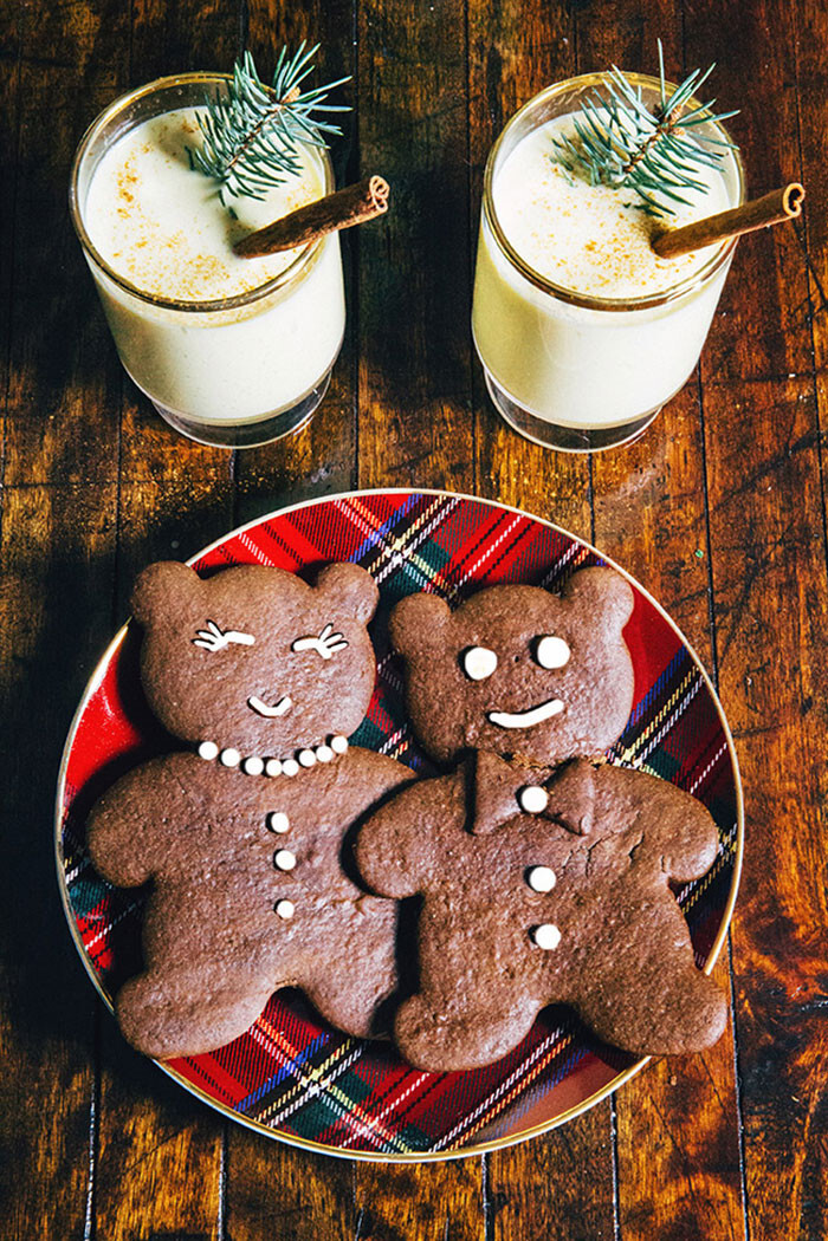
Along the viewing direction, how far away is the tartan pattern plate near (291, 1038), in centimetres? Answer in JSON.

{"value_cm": 56.9}

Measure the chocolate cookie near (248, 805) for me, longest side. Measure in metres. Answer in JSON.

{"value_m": 0.148}

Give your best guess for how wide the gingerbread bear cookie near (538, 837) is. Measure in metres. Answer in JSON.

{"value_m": 0.110}

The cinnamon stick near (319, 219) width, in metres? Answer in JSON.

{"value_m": 0.010}

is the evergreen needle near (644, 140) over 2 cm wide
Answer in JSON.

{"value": true}

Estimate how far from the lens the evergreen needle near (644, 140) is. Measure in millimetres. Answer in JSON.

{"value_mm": 539}

